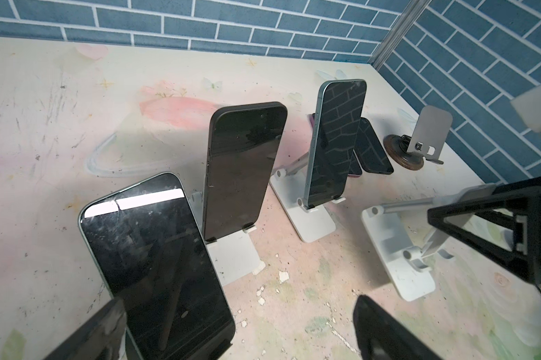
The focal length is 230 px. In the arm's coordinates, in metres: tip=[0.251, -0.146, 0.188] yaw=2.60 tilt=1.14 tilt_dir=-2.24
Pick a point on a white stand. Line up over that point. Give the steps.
White stand: at (233, 254)
Where the gripper would land: (196, 334)
Gap right in the picture ~ 0.047 m
Gap up in the picture ~ 0.084 m
Picture right, in the arm's axes = (cos(yaw), sin(yaw)) = (cos(2.60), sin(2.60)) = (-0.857, 0.516)
Picture up, in the arm's axes = (-sin(yaw), cos(yaw)) = (-0.516, -0.857)
Move = gap right * picture right + gap up * picture up = 0.047 * (-0.857, 0.516) + 0.084 * (-0.516, -0.857) = (-0.084, -0.048) m
Target = tip + move = (0.251, -0.146) + (-0.084, -0.048) = (0.167, -0.194) m
Length of the move = sqrt((-0.084)**2 + (-0.048)**2) = 0.097 m
Lined up before moving (within 0.02 m)? 0.097 >= 0.02, so no
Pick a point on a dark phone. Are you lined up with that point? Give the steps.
Dark phone: at (341, 96)
Where the gripper would land: (196, 334)
Gap right in the picture ~ 0.126 m
Gap up in the picture ~ 0.202 m
Picture right, in the arm's axes = (cos(yaw), sin(yaw)) = (cos(2.60), sin(2.60)) = (-0.857, 0.516)
Picture up, in the arm's axes = (-sin(yaw), cos(yaw)) = (-0.516, -0.857)
Move = gap right * picture right + gap up * picture up = 0.126 * (-0.857, 0.516) + 0.202 * (-0.516, -0.857) = (-0.212, -0.108) m
Target = tip + move = (0.251, -0.146) + (-0.212, -0.108) = (0.039, -0.254) m
Length of the move = sqrt((-0.212)**2 + (-0.108)**2) = 0.238 m
Lined up (within 0.02 m)? 0.238 >= 0.02, so no
